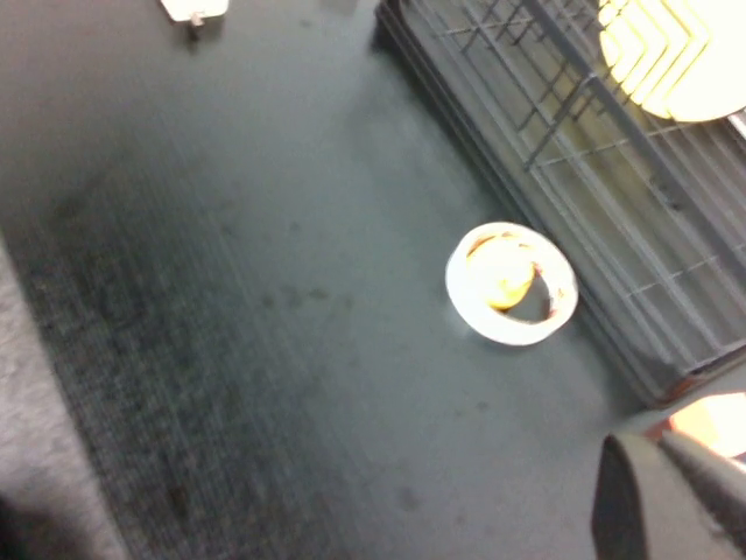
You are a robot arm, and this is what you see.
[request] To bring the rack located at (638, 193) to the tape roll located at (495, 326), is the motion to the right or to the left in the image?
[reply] left
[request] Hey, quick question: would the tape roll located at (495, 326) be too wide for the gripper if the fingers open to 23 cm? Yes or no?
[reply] no
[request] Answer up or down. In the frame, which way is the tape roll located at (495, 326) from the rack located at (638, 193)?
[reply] down
